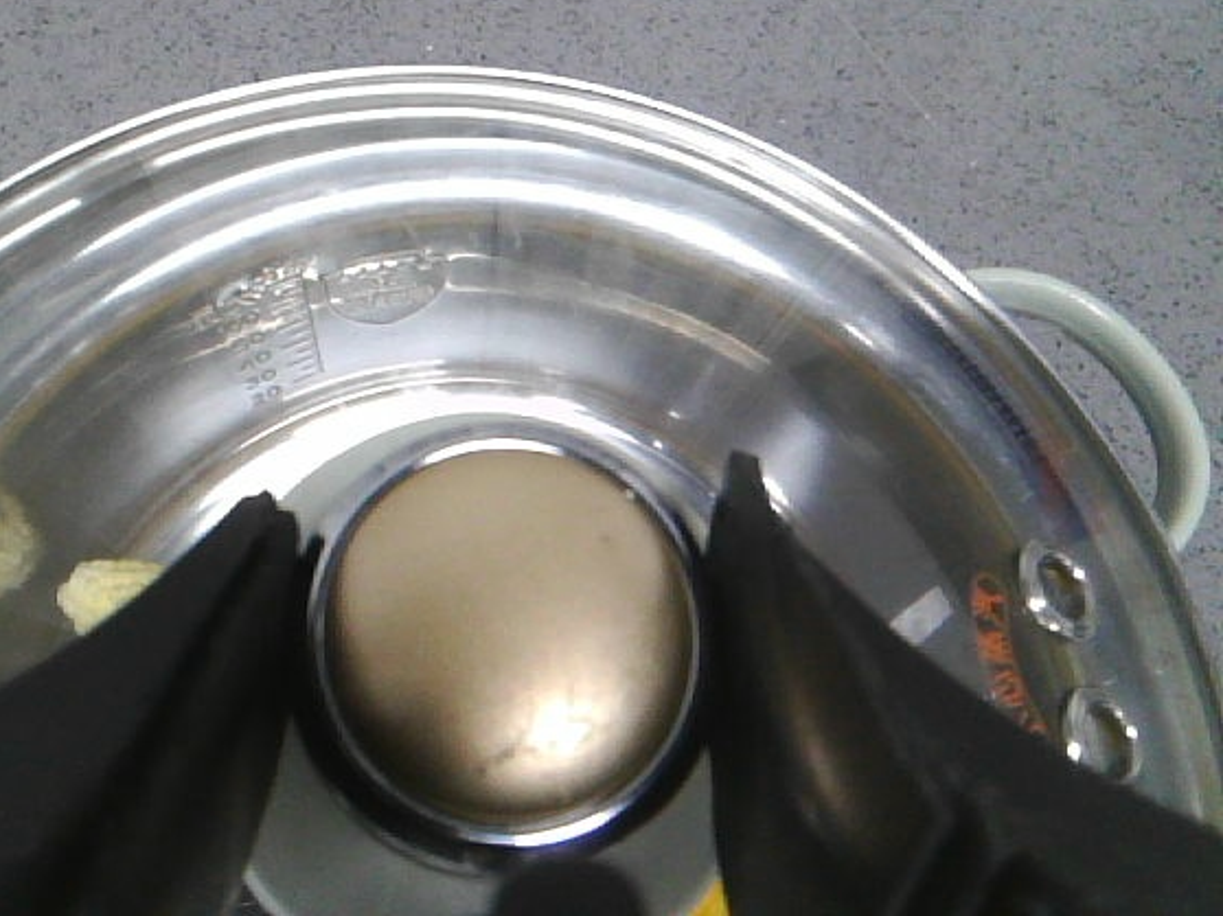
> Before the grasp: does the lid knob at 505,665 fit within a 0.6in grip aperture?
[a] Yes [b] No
[b]
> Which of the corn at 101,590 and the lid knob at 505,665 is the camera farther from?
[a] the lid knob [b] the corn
[b]
